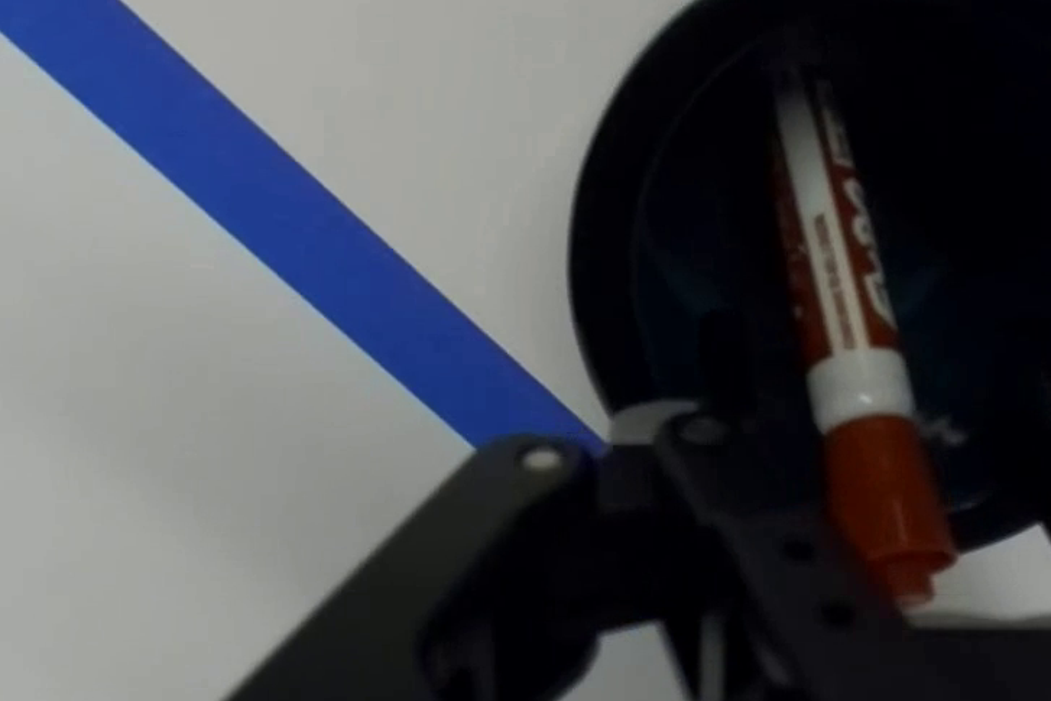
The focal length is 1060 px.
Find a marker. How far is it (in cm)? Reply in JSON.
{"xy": [879, 479], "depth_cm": 16.0}
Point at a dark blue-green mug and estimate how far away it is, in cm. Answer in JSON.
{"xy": [1027, 135], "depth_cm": 18.5}
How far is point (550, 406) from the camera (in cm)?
25.9
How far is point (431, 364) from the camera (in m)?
0.255
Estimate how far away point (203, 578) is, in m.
0.265
